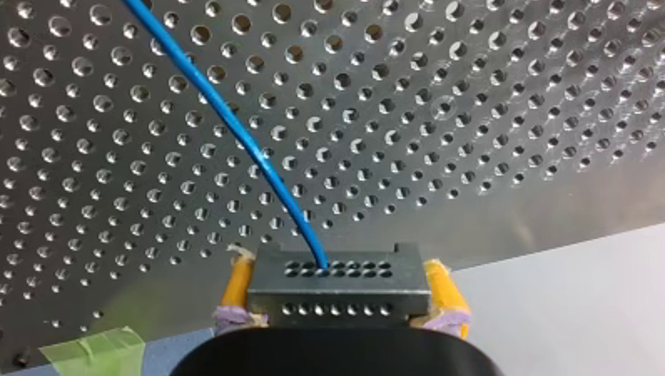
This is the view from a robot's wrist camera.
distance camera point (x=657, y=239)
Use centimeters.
Around 35.2 centimeters
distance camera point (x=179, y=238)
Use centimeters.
Around 31.1 centimeters
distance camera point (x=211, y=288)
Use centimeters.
Around 33.8 centimeters
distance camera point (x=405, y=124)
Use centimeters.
Around 27.9 centimeters
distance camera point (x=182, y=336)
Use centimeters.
Around 36.6 centimeters
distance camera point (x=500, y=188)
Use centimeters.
Around 31.0 centimeters
